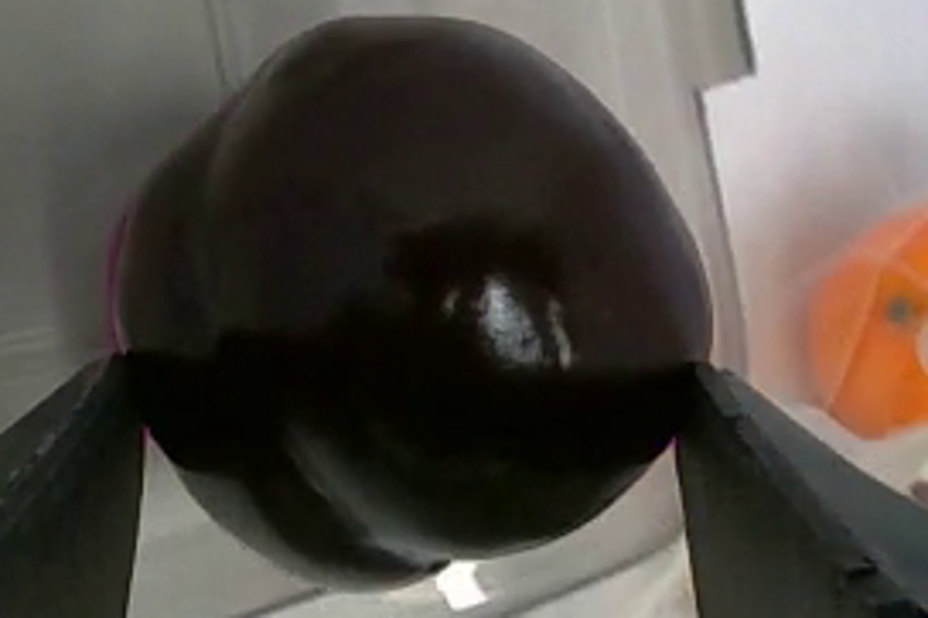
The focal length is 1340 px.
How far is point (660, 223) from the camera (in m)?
0.142
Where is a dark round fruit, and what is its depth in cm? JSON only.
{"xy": [417, 298], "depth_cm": 12.6}
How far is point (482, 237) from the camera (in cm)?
12.8
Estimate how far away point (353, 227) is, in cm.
12.8
